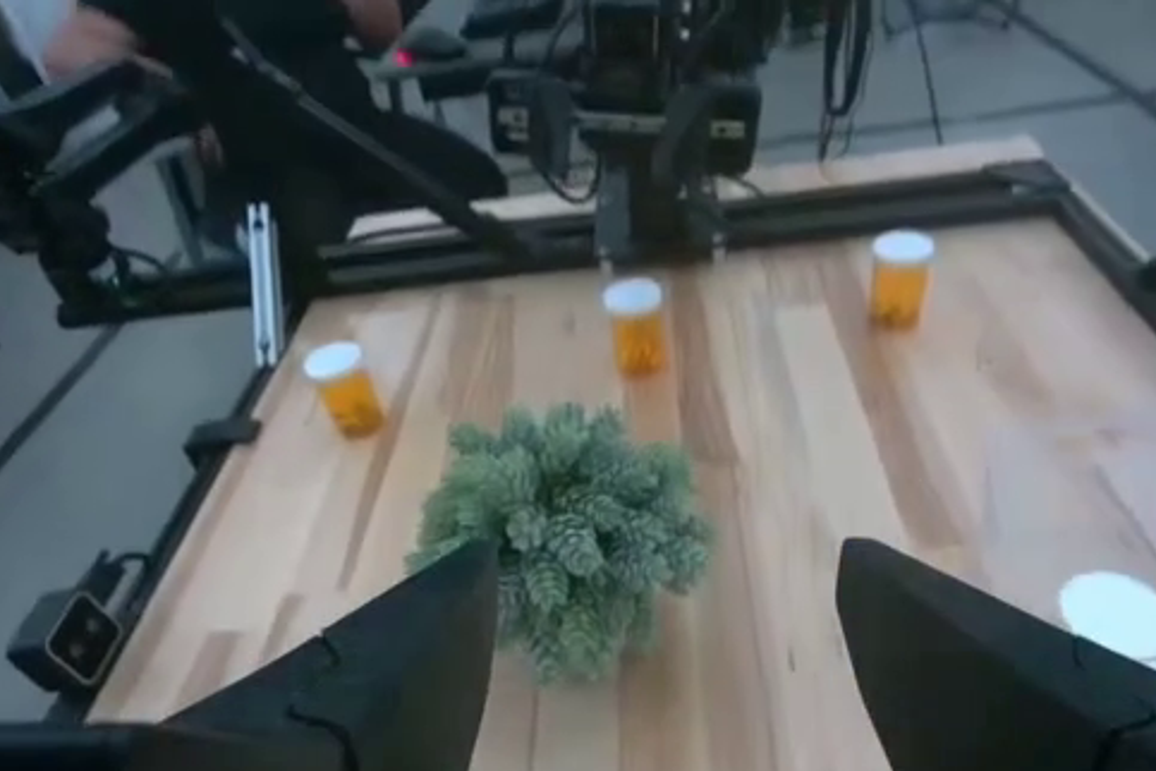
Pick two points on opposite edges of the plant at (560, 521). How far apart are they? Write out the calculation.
True size ≈ 13.5 cm
Edges: (453, 428), (654, 603)
Size in pixels = sqrt((654 - 453)^2 + (603 - 428)^2) = 267 px
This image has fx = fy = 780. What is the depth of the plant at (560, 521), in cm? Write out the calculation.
Depth = focal length * true size / size in pixels = 780 * 13.5 / 267 = 39.4 cm
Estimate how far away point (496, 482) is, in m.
0.364
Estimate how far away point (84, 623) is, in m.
0.466
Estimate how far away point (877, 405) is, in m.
0.568
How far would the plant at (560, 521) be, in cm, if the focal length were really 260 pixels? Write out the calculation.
Depth = focal length * true size / size in pixels = 260 * 13.5 / 267 = 13.1 cm
